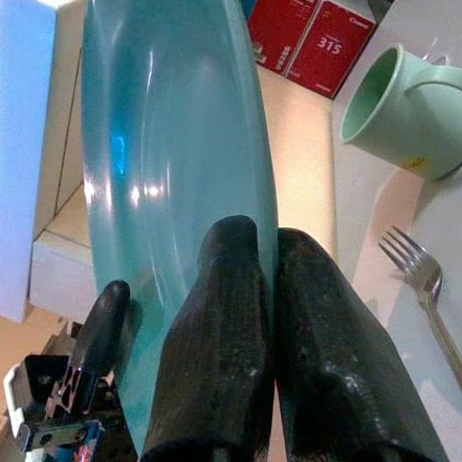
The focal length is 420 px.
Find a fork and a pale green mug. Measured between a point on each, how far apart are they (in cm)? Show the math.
Fork: at (422, 272), depth ≈ 28.7 cm
Pale green mug: at (417, 113), depth ≈ 29.0 cm
Gap across the image ≈ 10.9 cm
Depth gap = 29.0 − 28.7 = 0.3 cm
Total distance = √(gap across the image² + depth gap²) = √(10.9² + 0.3²) = 10.9 cm
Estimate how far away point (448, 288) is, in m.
0.257
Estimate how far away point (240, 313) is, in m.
0.062
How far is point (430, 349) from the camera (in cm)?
25.1
